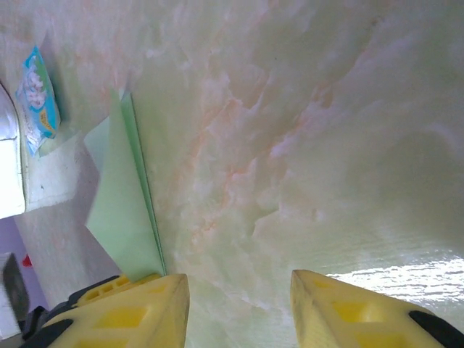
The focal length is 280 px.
Does the blue packet located at column 34, row 93 appear on the left or right relative to the tool tip?
[a] right
[b] left
=> b
What's the left-right separation from the fingertips to the paper located at column 119, row 224?
[a] 87 mm to the right
[b] 87 mm to the left
=> b
What is the depth value of the blue packet located at column 34, row 93?
[a] 91 mm
[b] 51 mm
[c] 290 mm
[d] 163 mm
=> c
In the eye-in-hand camera, how far vertically is the blue packet located at column 34, row 93 from the gripper's approach line?
[a] 27 mm down
[b] 27 mm up
=> b
How much more must the gripper move forward for its fingers to be level with the paper located at column 119, row 224?
[a] 33 mm
[b] 107 mm
[c] 59 mm
[d] 193 mm
=> b
